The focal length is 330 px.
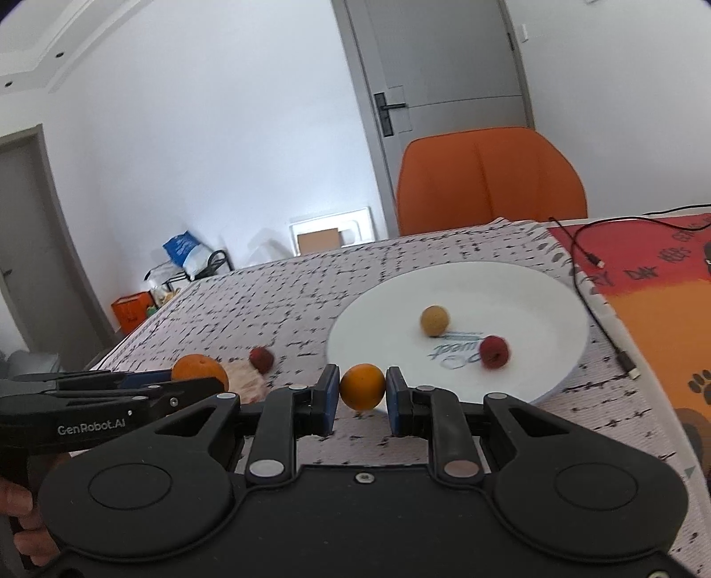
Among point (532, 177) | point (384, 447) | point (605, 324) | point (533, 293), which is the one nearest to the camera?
point (384, 447)

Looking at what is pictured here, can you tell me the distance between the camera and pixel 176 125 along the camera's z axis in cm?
159.7

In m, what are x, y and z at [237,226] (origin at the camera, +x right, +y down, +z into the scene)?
(-0.777, -0.412, 1.887)

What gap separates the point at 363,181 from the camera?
1.692 metres

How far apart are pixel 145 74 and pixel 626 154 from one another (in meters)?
2.522

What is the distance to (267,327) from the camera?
1.219 feet

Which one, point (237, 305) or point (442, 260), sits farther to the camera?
point (237, 305)

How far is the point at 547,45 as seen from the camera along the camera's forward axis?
0.932 metres

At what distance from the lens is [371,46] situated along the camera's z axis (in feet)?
4.362

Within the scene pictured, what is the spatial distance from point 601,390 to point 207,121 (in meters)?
2.071

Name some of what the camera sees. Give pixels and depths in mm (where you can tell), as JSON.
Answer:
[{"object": "red mat", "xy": [658, 262]}, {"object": "yellow-brown fruit", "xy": [434, 320], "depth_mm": 283}, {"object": "small red fruit", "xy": [493, 351], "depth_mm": 226}]

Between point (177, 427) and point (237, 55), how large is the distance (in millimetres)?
2004

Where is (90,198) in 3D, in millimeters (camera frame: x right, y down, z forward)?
(-2131, -743, 1834)

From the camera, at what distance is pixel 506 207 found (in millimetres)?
747

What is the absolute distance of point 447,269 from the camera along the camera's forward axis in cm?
33.0

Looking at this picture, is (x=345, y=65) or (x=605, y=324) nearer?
(x=605, y=324)

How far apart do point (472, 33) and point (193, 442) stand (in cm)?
188.0

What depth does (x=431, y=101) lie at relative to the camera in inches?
56.89
